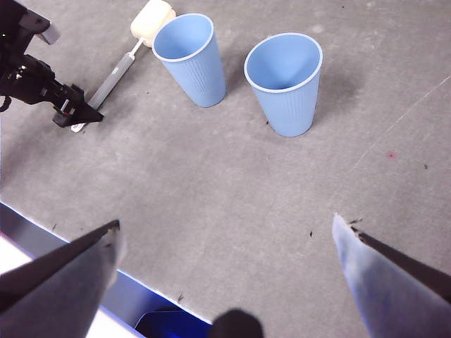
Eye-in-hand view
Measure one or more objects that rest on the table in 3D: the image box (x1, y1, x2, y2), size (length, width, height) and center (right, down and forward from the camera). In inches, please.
1. light blue plastic cup: [244, 33, 323, 137]; [3.1, 3.1, 4.1]; [3.0, -3.6, 15.0] in

